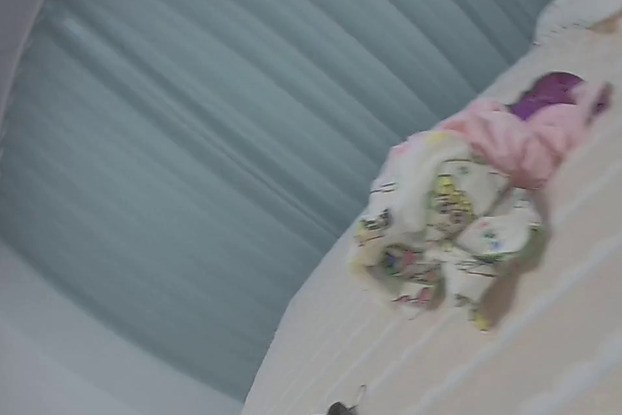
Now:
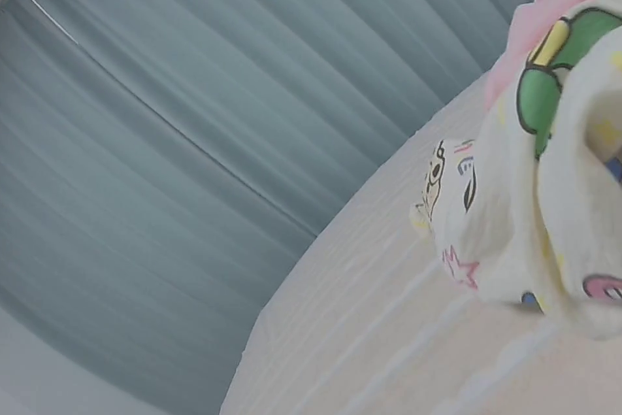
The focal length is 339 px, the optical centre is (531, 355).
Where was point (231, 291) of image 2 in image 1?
[261, 278]
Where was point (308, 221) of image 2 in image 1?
[326, 219]
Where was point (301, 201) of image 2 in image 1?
[319, 202]
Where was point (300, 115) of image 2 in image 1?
[316, 129]
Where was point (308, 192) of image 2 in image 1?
[325, 194]
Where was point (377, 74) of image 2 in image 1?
[380, 93]
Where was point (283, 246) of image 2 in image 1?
[305, 239]
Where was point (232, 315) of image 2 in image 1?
[261, 298]
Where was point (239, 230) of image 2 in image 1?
[267, 226]
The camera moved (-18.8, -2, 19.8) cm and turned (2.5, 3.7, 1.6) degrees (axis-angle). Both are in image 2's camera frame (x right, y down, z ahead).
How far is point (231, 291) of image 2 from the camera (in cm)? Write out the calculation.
Match in image 1: (261, 278)
Lens distortion: too large to triangulate
Depth by eye ~ 127.6 cm
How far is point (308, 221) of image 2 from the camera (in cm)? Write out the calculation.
Match in image 1: (326, 219)
Lens distortion: too large to triangulate
Depth by eye ~ 124.0 cm
